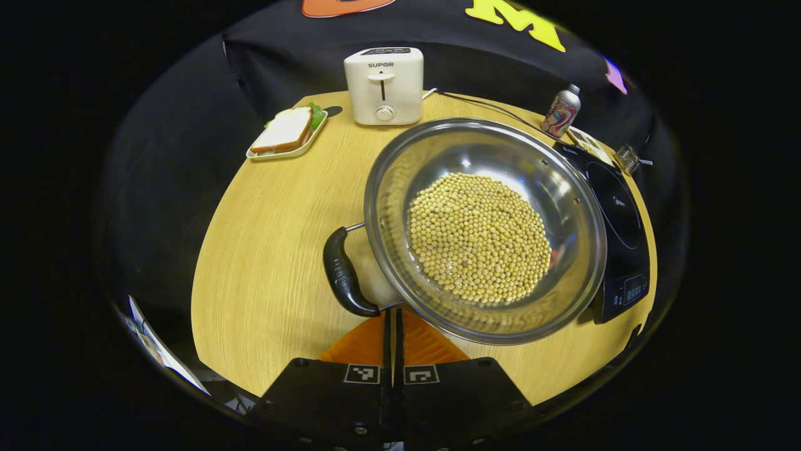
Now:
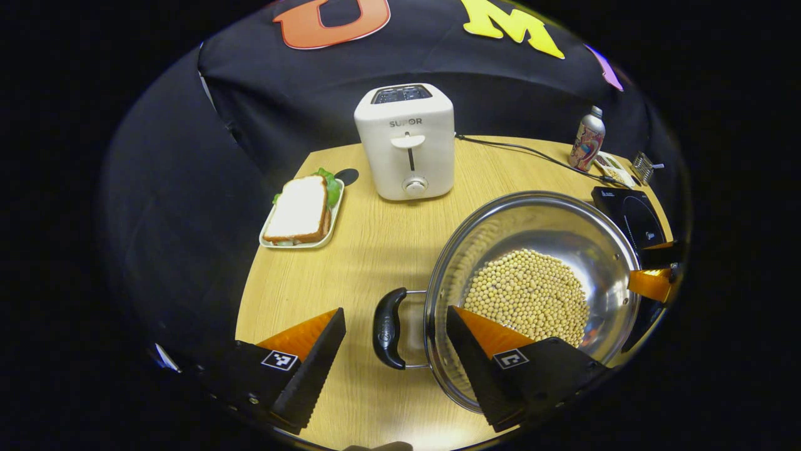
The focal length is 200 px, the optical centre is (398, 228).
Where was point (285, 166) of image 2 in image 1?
[280, 108]
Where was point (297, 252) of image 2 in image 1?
[277, 161]
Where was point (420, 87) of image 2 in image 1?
[407, 49]
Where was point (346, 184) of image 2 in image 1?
[330, 115]
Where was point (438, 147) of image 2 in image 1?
[406, 84]
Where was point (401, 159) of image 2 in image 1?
[375, 91]
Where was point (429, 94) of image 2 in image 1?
[409, 51]
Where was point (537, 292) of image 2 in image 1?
[478, 208]
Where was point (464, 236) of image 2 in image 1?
[408, 134]
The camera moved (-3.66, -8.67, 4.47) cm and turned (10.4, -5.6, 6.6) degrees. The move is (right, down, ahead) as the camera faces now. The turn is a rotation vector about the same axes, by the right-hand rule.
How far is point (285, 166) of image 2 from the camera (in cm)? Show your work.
Match in image 1: (280, 108)
Lens distortion: too large to triangulate
Depth by eye ≈ 52.0 cm
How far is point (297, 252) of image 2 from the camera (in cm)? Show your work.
Match in image 1: (277, 161)
Lens distortion: too large to triangulate
Depth by eye ≈ 25.5 cm
